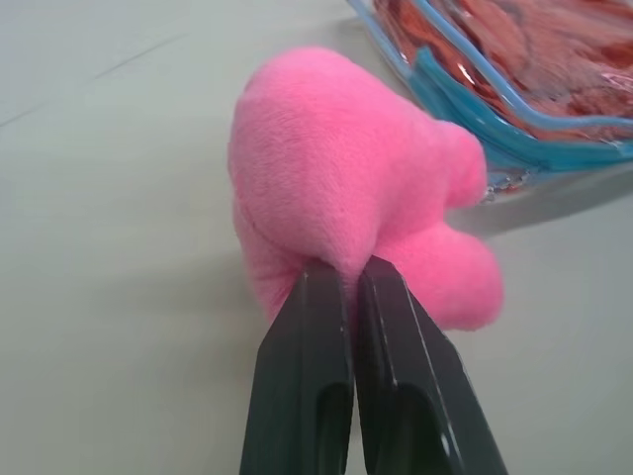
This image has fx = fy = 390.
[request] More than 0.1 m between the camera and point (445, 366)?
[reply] No
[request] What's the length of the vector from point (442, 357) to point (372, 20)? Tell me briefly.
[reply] approx 0.263 m
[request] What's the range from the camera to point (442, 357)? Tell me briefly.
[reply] That's 0.062 m.
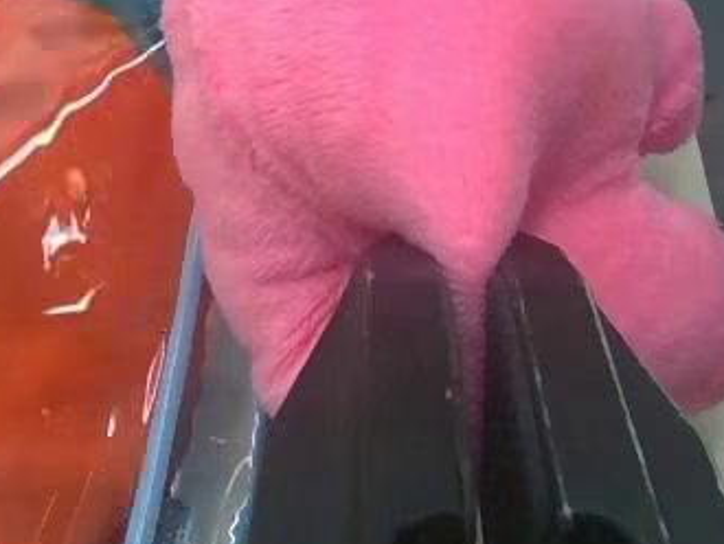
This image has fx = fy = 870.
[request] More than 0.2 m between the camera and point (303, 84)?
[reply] No
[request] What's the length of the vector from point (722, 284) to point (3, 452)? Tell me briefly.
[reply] approx 0.105 m
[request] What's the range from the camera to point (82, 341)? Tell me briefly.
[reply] That's 0.138 m.
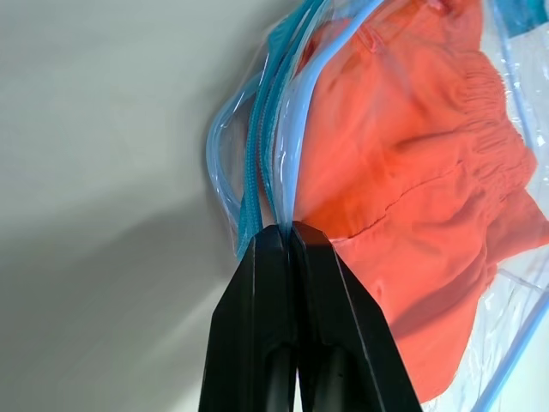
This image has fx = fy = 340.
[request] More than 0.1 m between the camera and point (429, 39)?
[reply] Yes
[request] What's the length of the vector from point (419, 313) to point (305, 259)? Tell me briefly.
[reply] approx 0.092 m
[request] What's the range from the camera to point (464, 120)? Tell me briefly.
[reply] That's 0.166 m.
